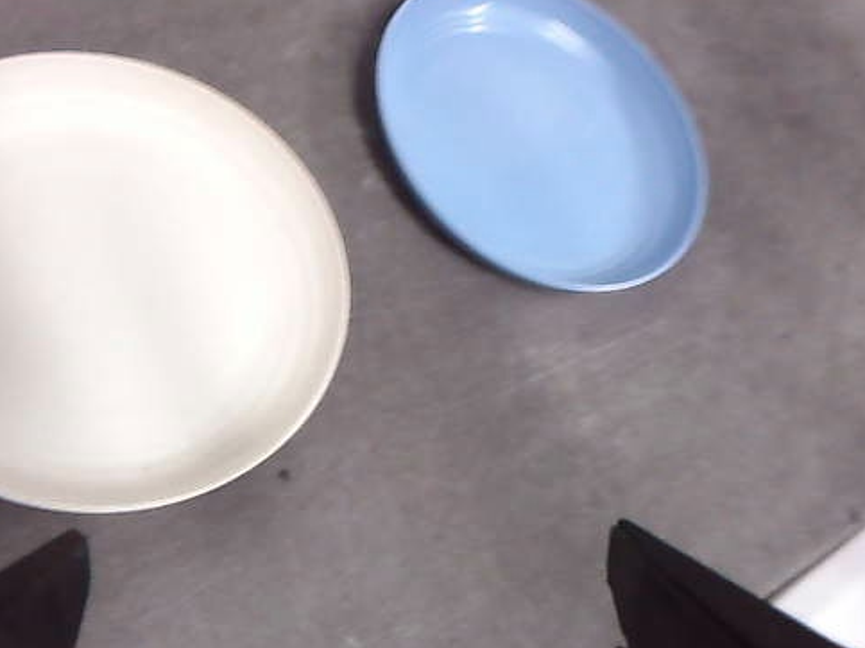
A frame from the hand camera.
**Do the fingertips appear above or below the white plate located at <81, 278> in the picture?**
In the picture, the fingertips are below the white plate located at <81, 278>.

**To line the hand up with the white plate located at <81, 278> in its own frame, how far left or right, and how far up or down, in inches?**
It's 4.6 inches to the left and 0.8 inches down in the gripper's frame.

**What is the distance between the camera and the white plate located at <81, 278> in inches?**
I'd estimate 13.6 inches.

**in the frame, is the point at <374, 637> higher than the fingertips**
No.

